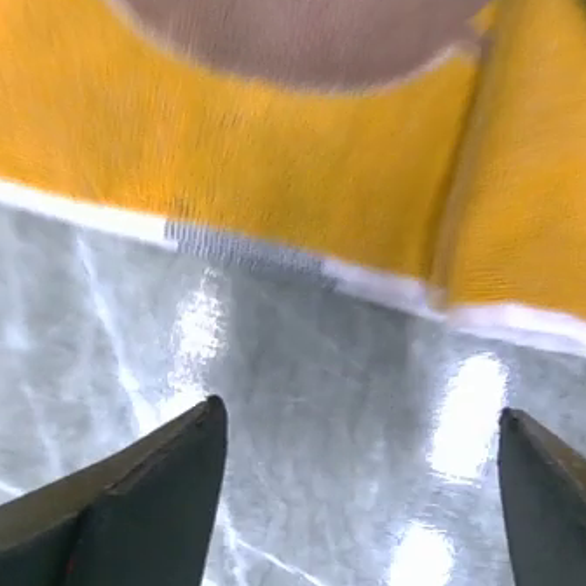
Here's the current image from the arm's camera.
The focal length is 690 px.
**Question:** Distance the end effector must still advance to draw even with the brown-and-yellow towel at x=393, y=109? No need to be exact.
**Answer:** Something like 10 centimeters.

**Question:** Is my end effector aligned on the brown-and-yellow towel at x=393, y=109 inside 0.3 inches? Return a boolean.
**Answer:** false

